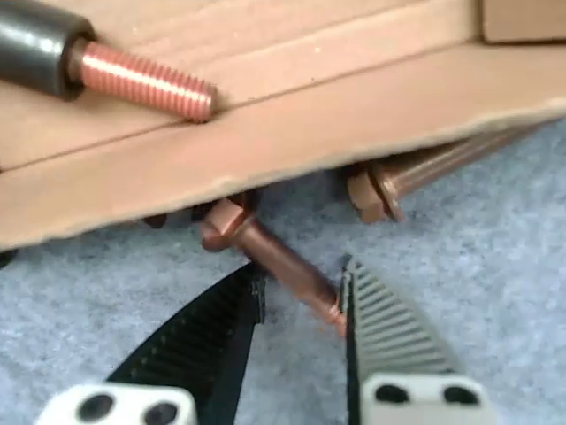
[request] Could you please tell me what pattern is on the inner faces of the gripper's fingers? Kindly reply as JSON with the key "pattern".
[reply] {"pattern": "parallel ridges"}
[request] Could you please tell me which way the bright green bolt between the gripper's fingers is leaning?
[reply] The bolt between the fingers is actually copper-brown rather than bright green, and it slants from upper left to lower right.
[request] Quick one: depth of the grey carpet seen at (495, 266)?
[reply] 11.4 centimetres
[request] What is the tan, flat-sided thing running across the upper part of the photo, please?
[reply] A cardboard box
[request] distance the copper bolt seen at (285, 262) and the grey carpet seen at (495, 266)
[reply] 6.0 centimetres
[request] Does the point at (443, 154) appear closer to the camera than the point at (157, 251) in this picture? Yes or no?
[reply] yes
